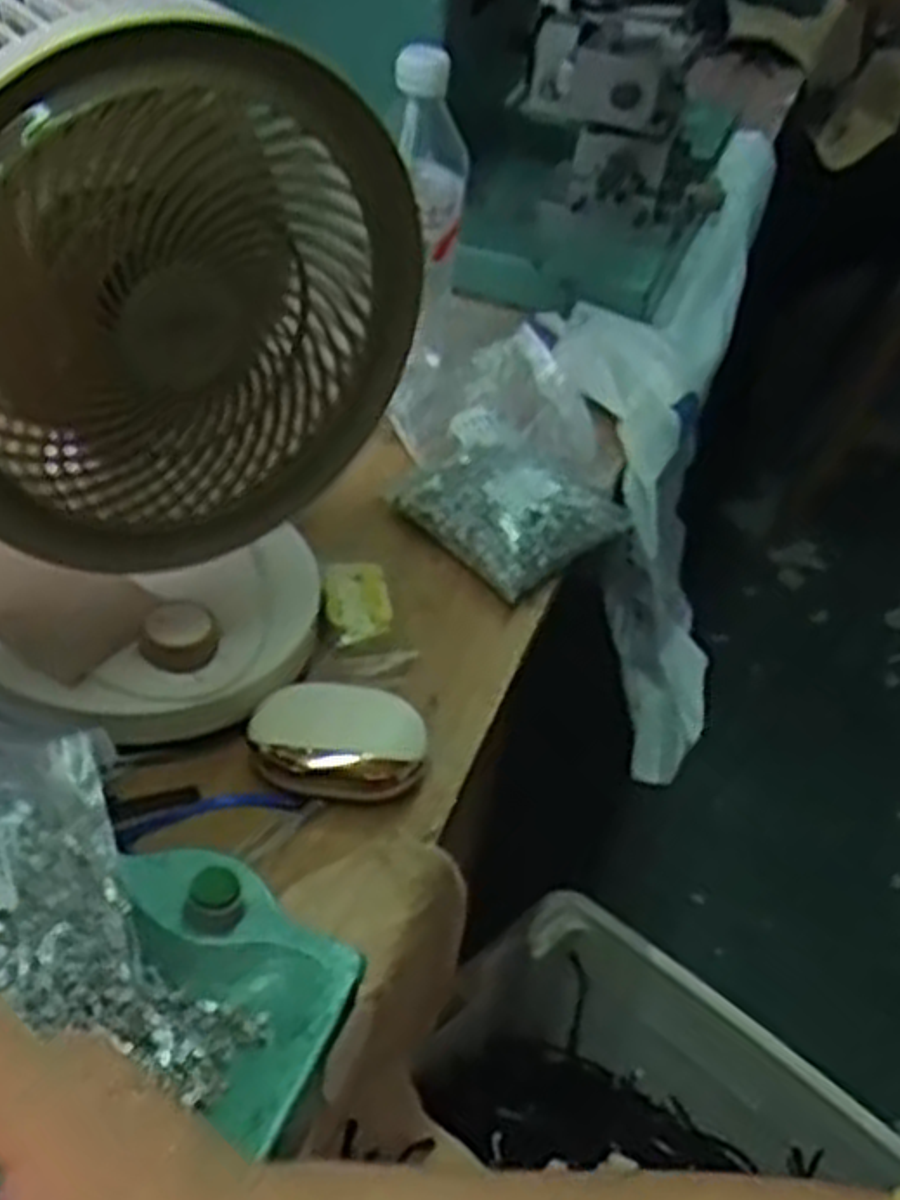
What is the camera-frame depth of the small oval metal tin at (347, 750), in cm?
65.6
